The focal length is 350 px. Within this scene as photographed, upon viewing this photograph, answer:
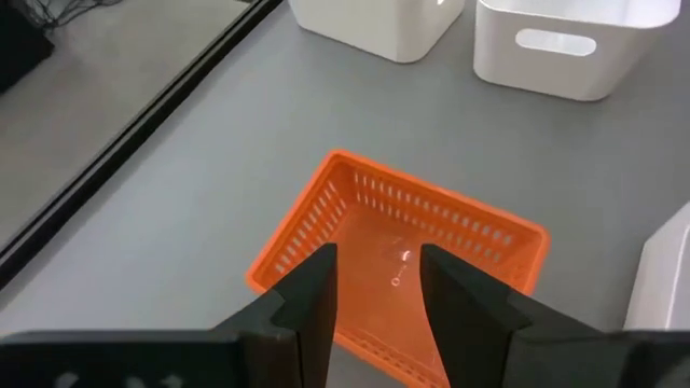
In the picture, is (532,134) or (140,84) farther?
(140,84)

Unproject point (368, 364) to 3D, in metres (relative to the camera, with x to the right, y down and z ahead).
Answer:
(0.014, 0.119, 0.246)

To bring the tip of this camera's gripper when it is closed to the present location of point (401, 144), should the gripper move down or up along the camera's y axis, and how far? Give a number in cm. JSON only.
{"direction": "up", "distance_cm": 6.8}

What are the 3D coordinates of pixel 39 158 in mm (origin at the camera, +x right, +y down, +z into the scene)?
(-1504, -186, 1682)

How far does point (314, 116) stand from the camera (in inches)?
14.34

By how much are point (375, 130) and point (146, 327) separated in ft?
0.870

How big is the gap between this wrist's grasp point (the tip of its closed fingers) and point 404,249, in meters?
0.173

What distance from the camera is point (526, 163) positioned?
301 mm

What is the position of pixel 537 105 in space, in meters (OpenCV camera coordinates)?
(0.179, -0.087, 0.327)

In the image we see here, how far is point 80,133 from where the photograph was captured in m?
1.722

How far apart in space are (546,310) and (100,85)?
2367 millimetres

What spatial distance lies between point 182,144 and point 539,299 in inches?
14.37

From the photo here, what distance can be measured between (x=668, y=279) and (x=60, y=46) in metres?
2.908

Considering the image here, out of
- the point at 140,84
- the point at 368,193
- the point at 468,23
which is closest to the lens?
the point at 368,193

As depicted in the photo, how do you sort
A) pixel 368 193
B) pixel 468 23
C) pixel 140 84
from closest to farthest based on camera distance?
pixel 368 193
pixel 468 23
pixel 140 84

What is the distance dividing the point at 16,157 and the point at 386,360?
7.434 ft

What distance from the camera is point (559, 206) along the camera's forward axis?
0.278 m

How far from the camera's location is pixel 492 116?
0.329m

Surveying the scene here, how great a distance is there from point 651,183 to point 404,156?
0.197 metres

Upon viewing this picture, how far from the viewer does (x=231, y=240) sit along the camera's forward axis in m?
0.311

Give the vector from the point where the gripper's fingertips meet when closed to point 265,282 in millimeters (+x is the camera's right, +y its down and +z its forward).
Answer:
(-65, 38, 123)

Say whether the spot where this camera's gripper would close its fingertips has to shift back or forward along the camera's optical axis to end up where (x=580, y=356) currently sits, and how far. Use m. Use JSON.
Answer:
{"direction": "back", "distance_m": 0.066}

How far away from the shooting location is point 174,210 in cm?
33.7

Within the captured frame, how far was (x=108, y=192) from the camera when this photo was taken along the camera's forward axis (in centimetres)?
36.1

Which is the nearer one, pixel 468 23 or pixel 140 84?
pixel 468 23

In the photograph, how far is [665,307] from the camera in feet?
0.587

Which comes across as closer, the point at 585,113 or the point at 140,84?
the point at 585,113
